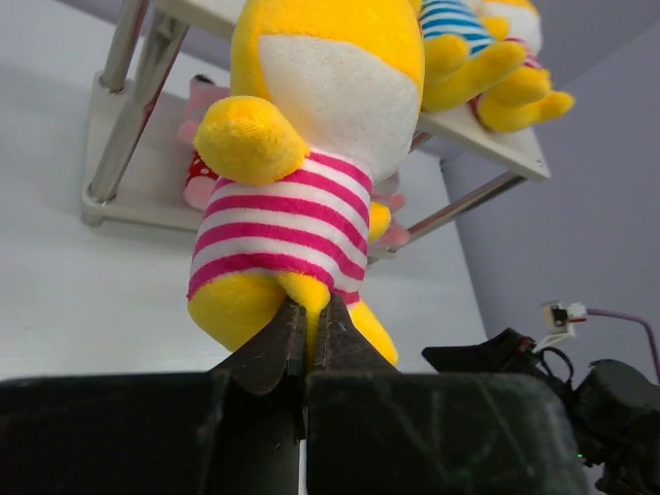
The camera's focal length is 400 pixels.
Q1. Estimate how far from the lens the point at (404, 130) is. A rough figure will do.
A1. 0.16 meters.

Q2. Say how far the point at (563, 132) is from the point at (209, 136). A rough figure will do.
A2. 0.96 meters.

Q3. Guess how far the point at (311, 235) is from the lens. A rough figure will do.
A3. 0.13 meters.

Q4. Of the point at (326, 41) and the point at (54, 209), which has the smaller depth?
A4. The point at (326, 41).

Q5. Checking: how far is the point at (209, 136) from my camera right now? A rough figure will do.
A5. 0.12 meters.

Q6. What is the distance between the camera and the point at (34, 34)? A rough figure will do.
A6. 0.53 meters.

